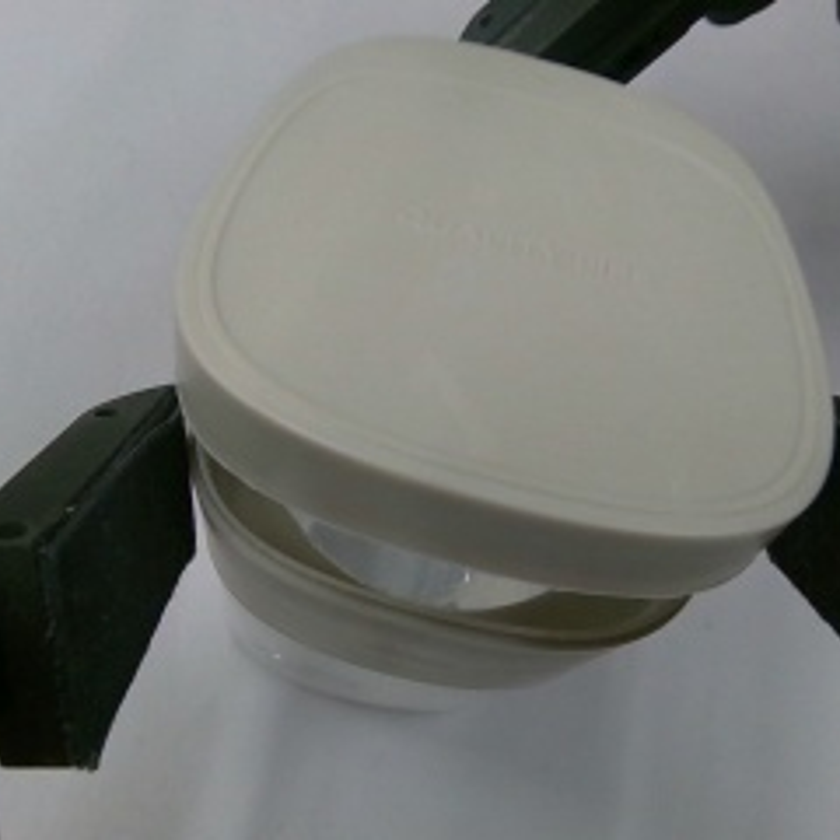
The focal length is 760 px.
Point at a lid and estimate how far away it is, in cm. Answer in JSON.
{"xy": [505, 299], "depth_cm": 7.8}
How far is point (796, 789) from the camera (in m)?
0.186
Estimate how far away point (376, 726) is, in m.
0.179
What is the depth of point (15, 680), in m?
0.070
